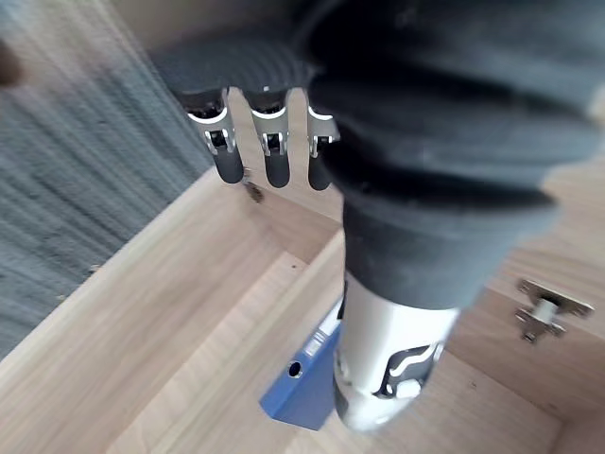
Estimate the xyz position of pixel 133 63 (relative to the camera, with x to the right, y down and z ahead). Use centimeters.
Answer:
(-34.1, -32.8, 55.2)

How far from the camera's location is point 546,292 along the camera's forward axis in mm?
273

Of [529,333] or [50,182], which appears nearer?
[529,333]

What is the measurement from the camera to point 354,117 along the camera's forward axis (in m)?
0.072

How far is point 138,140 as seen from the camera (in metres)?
0.609

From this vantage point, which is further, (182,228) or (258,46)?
(182,228)

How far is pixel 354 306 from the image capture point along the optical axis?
82 mm

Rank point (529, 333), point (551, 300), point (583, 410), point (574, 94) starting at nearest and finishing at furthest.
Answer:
1. point (574, 94)
2. point (551, 300)
3. point (529, 333)
4. point (583, 410)

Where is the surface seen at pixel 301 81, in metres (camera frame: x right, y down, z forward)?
(-0.003, -0.047, 0.089)

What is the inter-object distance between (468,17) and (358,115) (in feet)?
0.089

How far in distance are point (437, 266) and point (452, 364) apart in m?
0.601

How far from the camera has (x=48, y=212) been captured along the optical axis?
0.550 metres

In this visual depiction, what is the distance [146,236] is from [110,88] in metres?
0.292

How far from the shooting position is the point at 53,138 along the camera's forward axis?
513 millimetres

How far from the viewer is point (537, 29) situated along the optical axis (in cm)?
5.1

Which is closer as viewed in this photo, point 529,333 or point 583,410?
point 529,333

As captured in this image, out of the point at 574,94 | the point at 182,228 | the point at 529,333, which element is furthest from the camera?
the point at 182,228

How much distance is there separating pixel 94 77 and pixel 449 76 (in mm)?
672

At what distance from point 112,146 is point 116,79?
124 mm

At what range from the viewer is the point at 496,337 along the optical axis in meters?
0.400

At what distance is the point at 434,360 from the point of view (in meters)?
0.092

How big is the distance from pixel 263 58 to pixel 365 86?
35 mm

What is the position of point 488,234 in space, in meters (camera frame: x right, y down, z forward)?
(0.034, 0.000, 0.055)
